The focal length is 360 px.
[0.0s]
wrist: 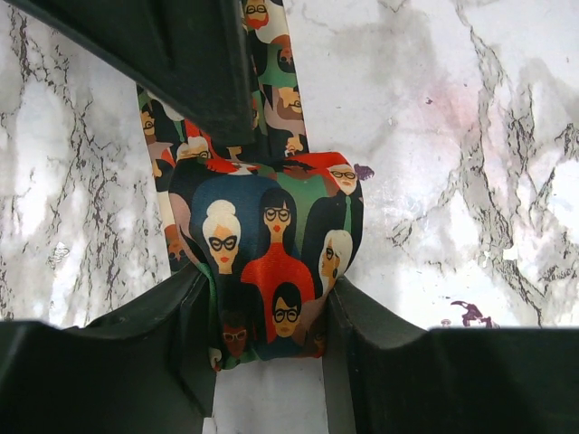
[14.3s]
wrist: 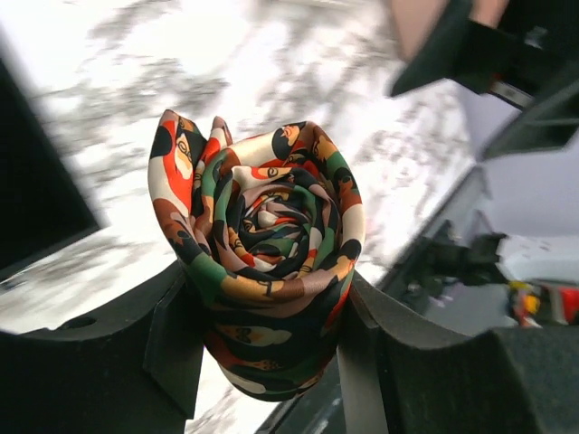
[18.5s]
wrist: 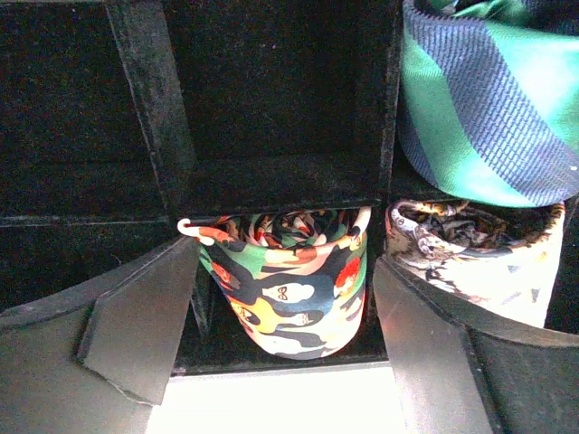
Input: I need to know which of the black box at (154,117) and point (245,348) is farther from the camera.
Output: Point (245,348)
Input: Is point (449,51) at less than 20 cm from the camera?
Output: Yes
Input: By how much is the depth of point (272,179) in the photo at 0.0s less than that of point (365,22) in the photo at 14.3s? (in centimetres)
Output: 44.5 cm
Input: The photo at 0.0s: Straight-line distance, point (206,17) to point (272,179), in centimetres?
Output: Roughly 5.0 cm
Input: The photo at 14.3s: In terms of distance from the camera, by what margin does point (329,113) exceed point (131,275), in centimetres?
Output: Roughly 16.9 cm
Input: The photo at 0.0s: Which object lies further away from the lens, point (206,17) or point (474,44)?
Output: Point (474,44)
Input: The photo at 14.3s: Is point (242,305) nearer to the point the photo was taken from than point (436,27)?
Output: Yes
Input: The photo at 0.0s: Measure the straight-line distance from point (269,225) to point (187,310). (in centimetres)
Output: Roughly 3.1 cm
